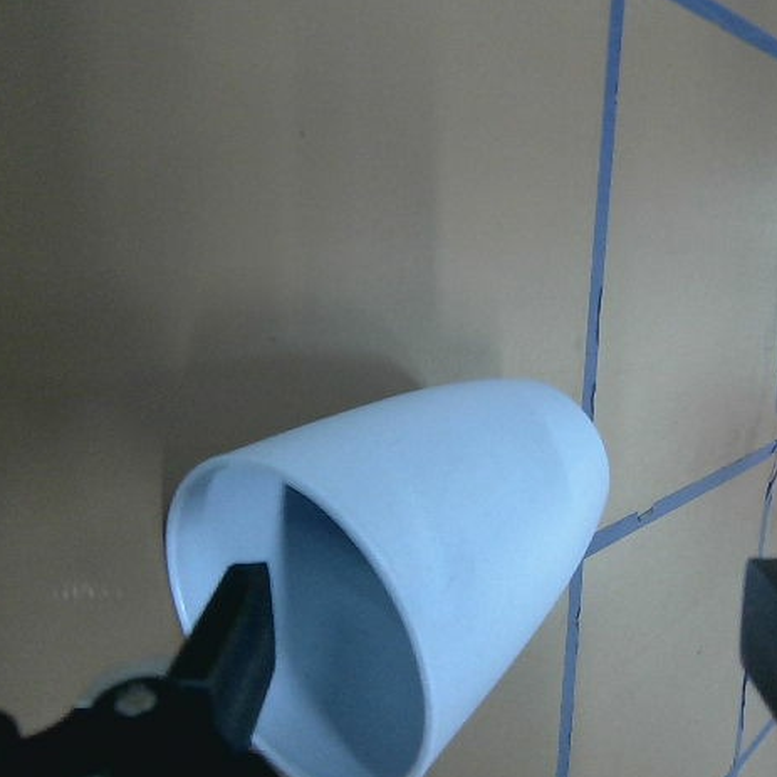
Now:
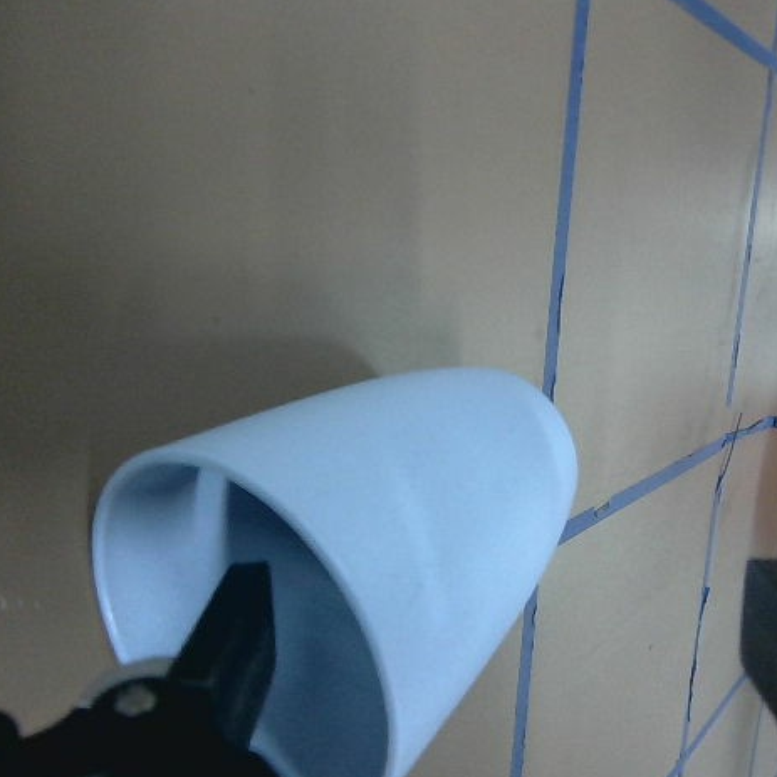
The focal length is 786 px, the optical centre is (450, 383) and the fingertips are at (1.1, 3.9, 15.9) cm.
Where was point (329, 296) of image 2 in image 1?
[373, 313]
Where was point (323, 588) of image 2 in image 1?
[368, 582]
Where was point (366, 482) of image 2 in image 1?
[406, 487]
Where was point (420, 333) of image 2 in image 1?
[461, 346]
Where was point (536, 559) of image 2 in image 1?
[565, 558]
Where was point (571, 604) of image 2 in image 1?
[615, 607]
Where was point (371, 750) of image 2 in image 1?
[411, 727]
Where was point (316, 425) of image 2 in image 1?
[361, 435]
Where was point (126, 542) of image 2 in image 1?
[196, 542]
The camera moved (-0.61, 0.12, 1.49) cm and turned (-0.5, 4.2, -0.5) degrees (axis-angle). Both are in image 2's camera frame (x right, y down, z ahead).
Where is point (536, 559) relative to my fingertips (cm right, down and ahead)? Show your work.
Match in image 1: (565, 558)
Lens distortion: small
Corrected for the turn = (565, 558) rotated by (0.5, -4.2, 0.5) degrees = (505, 550)
Shift in x = 505 − 536 = -31 px
Pixels from centre = 505 − 450 = 55 px
Depth = (focal length × move right − pixels from centre × move ahead) ÷ shift = (786 × (-0.61) − 55 × 1.49) ÷ (-31) = (-479.46 − 81.95) ÷ (-31) = -561.41 ÷ (-31) = 18.1 cm
Right of the camera = (x − centre x) × depth ÷ focal length = (536 − 450) × 18.1 ÷ 786 = 2.0 cm
Down from the camera = (y − centre y) × depth ÷ focal length = (559 − 383) × 18.1 ÷ 786 = 4.1 cm
From the fingertips = (right, down, depth) − fingertips = (2.0, 4.1, 18.1) − (1.1, 3.9, 15.9) = (0.9, 0.2, 2.2) cm
Between the fingers? no
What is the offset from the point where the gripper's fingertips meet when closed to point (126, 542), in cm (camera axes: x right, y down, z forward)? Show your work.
Match in image 1: (196, 542)
Lens distortion: small
Corrected for the turn = (196, 542) rotated by (0.5, -4.2, 0.5) degrees = (130, 537)
Shift in y = 537 − 542 = -5 px, too small to triangulate
Depth ≈ 16.6 cm
Right of the camera = (x − centre x) × depth ÷ focal length = (126 − 450) × 16.6 ÷ 786 = -6.8 cm
Down from the camera = (y − centre y) × depth ÷ focal length = (542 − 383) × 16.6 ÷ 786 = 3.4 cm
From the fingertips = (right, down, depth) − fingertips = (-6.8, 3.4, 16.6) − (1.1, 3.9, 15.9) = (-7.9, -0.5, 0.7) cm
Between the fingers? no
